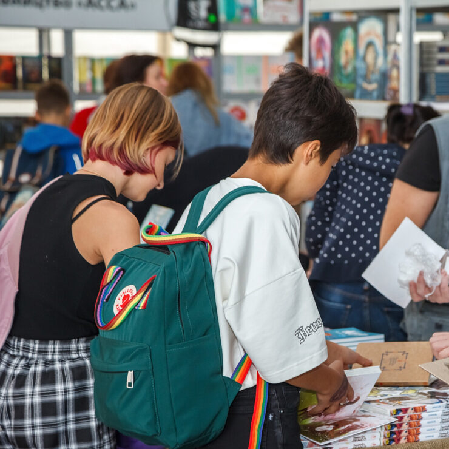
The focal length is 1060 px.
Estimate the distance from the camera to the cardboard box seen at column 398, row 361. Use m.
~2.62 m.

